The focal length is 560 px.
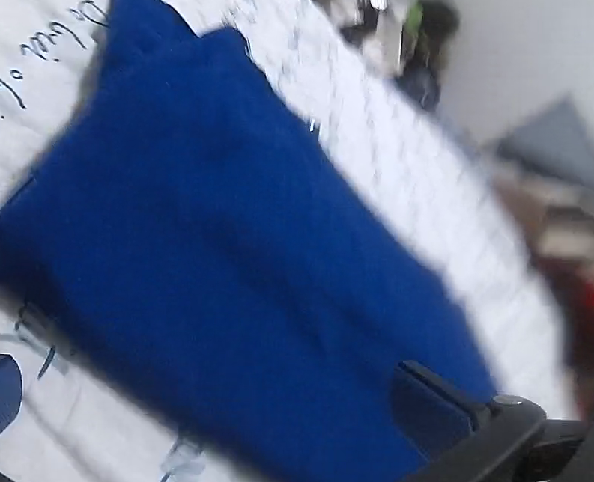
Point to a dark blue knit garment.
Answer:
[236, 247]

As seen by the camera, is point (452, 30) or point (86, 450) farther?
point (452, 30)

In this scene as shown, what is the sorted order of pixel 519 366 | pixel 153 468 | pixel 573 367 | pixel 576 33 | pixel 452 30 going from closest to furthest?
pixel 153 468
pixel 519 366
pixel 573 367
pixel 576 33
pixel 452 30

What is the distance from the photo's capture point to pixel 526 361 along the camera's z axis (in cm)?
73.5

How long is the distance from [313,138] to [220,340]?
232 millimetres

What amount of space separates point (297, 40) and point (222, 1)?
13.2 cm

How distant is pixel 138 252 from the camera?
0.650 ft

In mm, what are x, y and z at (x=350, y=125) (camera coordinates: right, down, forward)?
(56, -115, 555)

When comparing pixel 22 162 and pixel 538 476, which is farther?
pixel 22 162

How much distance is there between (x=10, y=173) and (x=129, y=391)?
0.085 metres

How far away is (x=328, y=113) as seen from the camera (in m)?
0.511

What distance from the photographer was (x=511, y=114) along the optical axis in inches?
102.85

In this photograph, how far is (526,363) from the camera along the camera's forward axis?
2.390ft

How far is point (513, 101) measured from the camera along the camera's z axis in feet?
8.595

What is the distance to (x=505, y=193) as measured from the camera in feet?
6.270

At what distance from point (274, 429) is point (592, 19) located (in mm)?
2963

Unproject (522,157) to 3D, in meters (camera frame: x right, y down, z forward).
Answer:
(0.997, -0.356, 2.298)

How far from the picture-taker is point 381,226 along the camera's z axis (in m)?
0.438
